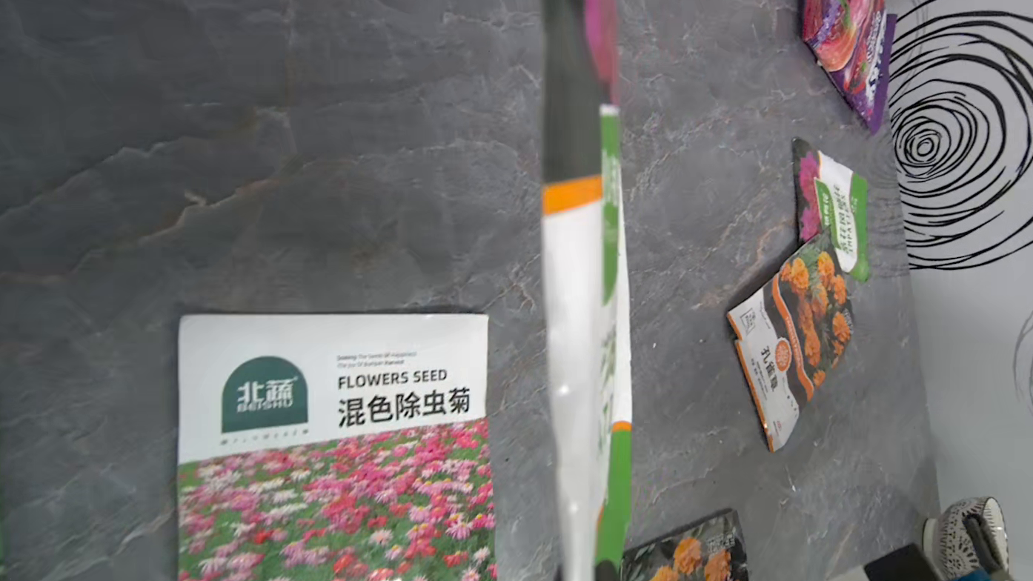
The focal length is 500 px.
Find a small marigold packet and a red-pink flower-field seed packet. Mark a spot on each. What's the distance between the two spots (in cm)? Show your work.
Small marigold packet: pixel (792, 324), depth ≈ 40.5 cm
Red-pink flower-field seed packet: pixel (338, 572), depth ≈ 17.9 cm
Gap across the image ≈ 26.9 cm
Depth gap = 40.5 − 17.9 = 22.6 cm
Total distance = √(gap across the image² + depth gap²) = √(26.9² + 22.6²) = 35.1 cm
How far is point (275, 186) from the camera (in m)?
0.18
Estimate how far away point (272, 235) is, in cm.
17.8
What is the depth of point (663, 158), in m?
0.32
